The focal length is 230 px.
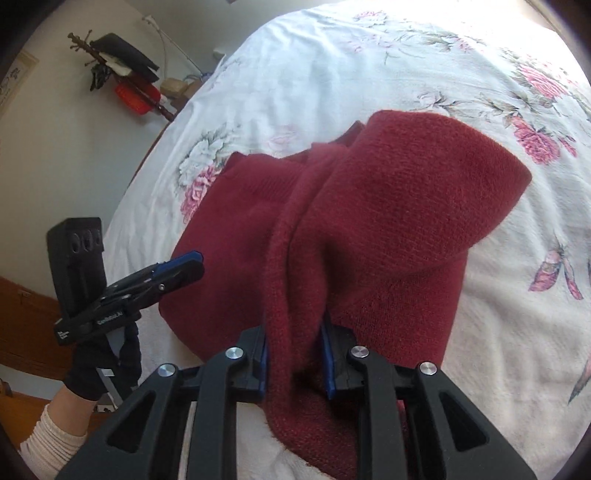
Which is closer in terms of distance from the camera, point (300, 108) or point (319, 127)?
point (319, 127)

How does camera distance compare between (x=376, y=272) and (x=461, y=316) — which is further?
(x=461, y=316)

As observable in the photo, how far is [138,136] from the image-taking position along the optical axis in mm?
1589

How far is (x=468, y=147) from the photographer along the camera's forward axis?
0.301ft

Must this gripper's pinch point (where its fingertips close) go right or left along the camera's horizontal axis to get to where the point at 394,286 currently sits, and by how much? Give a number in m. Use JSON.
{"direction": "right", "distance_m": 0.053}

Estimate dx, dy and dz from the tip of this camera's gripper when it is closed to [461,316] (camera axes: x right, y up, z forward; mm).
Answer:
(140, -19, 21)

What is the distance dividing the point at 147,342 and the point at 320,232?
1.253ft

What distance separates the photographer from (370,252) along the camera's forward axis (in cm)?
9.5

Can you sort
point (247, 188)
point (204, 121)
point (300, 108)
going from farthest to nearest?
1. point (204, 121)
2. point (300, 108)
3. point (247, 188)

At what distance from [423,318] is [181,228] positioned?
38.5cm

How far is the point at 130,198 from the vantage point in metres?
0.576

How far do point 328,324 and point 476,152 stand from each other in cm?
12.5

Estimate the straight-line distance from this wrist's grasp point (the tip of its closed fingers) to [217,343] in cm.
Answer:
14.3

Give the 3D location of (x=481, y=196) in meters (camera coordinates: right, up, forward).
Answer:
(0.093, 0.028, 0.083)

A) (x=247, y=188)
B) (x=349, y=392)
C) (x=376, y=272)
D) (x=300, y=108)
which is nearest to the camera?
(x=349, y=392)

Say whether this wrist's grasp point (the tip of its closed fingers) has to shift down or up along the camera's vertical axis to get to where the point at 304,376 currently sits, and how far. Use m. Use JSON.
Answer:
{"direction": "down", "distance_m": 0.022}

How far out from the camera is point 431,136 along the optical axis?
9.9 cm

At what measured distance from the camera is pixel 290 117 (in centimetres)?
37.4

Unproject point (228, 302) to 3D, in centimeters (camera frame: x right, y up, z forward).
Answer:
(-7.1, -5.4, 22.7)

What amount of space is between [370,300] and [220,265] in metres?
0.188

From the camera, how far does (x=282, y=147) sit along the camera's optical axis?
0.345m

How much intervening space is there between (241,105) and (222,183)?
13.27 inches

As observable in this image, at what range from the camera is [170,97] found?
1.548 m

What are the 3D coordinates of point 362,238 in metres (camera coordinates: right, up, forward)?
(0.029, 0.006, 0.095)

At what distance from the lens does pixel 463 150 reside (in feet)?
0.307

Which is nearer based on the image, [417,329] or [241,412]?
[417,329]
